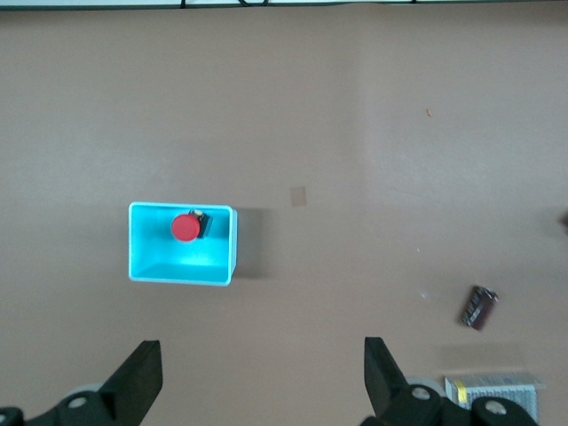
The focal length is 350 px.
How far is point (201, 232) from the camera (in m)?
0.490
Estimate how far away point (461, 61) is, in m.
0.501
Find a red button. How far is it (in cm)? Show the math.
Position in the image: (186, 226)
Edge pixels: (171, 227), (200, 227)
Apparent size = 200 − 171 = 29 px
Actual size ≈ 3.8 cm
Depth = focal length × actual size ÷ apparent size = 350 × 3.8 ÷ 29 = 45.9 cm
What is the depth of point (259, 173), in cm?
52.7
